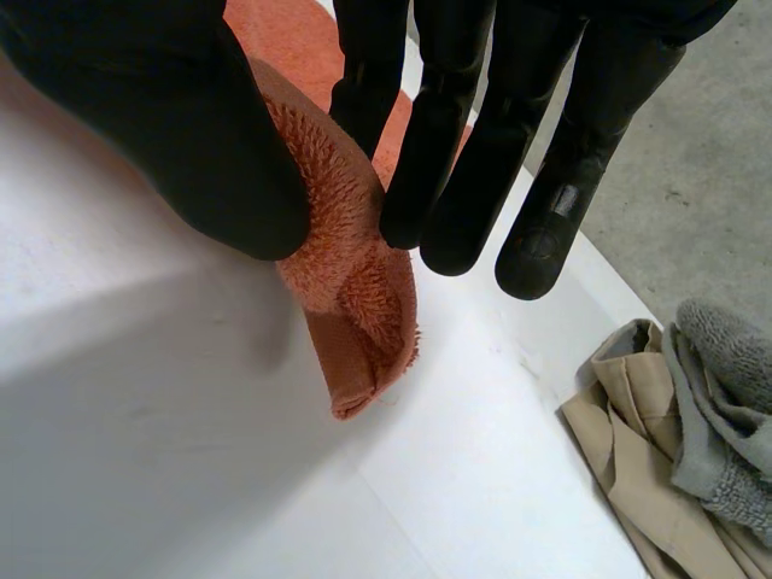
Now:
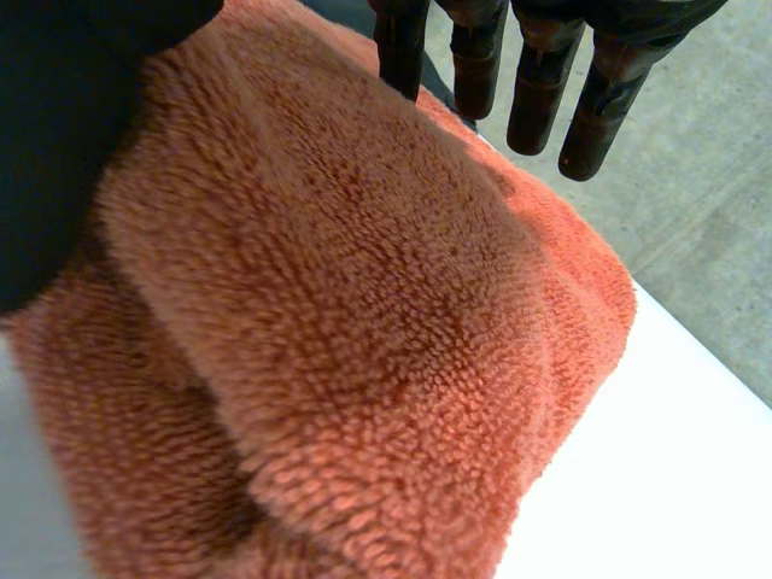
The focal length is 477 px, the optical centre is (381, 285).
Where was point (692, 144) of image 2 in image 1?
out of view
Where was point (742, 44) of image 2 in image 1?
out of view
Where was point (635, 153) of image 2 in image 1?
out of view
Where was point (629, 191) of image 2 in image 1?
out of view
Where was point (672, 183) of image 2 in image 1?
out of view
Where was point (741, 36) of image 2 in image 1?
out of view
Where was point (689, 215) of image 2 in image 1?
out of view
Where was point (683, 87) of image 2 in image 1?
out of view
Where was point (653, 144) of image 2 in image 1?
out of view
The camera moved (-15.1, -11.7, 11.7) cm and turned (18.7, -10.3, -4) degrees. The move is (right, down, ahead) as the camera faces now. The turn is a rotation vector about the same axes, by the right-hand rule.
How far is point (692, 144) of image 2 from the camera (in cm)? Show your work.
Same point in image 1: out of view, so can't triangulate
Estimated depth ≈ 57.3 cm
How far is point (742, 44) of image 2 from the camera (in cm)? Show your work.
Same point in image 1: out of view, so can't triangulate
Estimated depth ≈ 54.4 cm
